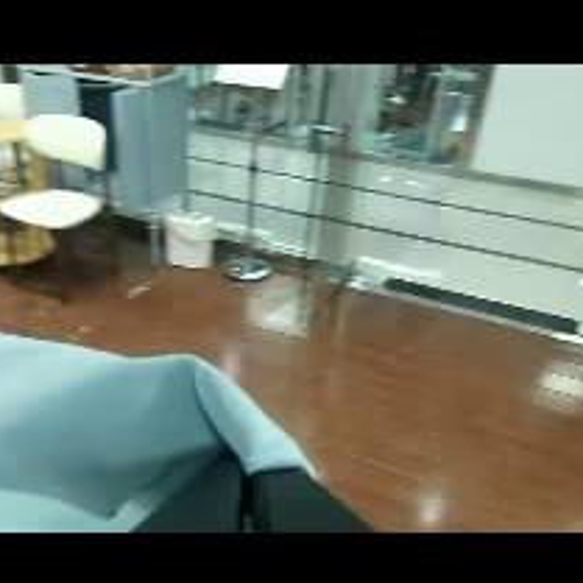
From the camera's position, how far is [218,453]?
6.81 inches

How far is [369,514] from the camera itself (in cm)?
191.5

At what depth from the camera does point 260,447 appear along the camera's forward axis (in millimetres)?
162

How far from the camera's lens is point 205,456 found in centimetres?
17.1

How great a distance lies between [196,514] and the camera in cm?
13.3

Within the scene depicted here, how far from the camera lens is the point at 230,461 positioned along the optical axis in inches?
6.68
